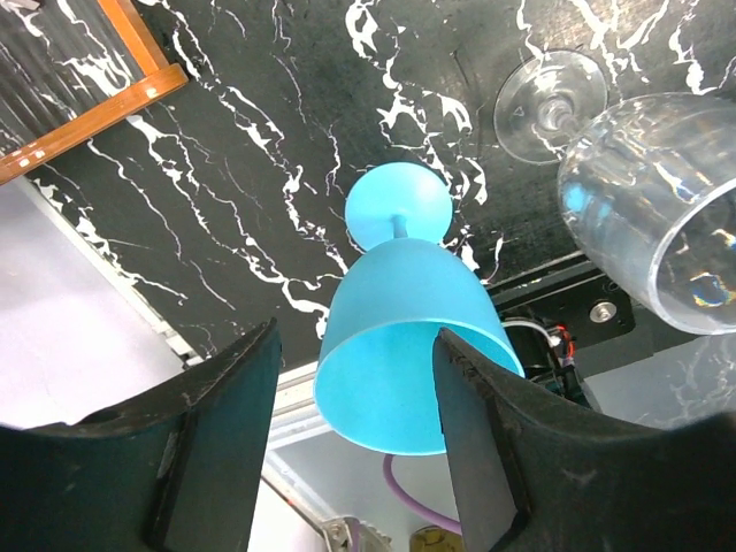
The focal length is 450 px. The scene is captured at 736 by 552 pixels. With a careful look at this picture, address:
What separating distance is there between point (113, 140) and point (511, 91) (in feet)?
0.84

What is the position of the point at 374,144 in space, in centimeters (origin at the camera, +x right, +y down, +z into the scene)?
(1.0, -8.7, 29.2)

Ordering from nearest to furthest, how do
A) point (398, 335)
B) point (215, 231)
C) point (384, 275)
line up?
point (384, 275)
point (398, 335)
point (215, 231)

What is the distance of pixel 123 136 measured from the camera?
11.49 inches

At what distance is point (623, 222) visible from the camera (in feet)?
0.47

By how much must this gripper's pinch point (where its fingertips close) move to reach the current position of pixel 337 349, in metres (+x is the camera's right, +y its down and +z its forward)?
(-0.006, 0.007, 0.017)

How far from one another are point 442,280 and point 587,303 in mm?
231

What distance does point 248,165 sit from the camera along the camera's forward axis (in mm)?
301

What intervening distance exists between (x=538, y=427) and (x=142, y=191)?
31.5 cm

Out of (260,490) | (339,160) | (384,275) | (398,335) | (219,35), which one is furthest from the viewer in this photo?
(260,490)

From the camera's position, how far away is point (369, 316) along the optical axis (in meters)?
0.17

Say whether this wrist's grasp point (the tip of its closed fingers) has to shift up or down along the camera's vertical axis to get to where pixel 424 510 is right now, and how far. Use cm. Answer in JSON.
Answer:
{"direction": "down", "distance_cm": 13.8}

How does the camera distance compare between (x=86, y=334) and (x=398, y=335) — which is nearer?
(x=398, y=335)

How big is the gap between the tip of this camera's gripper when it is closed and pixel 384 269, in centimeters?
4.9

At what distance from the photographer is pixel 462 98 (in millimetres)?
274

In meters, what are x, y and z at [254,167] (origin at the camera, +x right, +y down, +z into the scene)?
(-0.070, -0.075, 0.302)

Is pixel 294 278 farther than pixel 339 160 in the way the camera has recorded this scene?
Yes

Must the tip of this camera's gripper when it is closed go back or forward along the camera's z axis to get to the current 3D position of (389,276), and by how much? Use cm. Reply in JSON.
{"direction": "forward", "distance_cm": 3.5}

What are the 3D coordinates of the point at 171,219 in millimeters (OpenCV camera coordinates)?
(-136, -43, 325)

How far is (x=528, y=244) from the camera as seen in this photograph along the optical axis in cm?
33.0

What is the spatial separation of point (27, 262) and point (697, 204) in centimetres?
40.8

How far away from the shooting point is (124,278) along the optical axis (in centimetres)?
35.6

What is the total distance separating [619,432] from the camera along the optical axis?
0.06m

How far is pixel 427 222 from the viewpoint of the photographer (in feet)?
1.03

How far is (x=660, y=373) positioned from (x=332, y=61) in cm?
38.3

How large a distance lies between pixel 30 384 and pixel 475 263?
1.079 feet

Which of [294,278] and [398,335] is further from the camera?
[294,278]
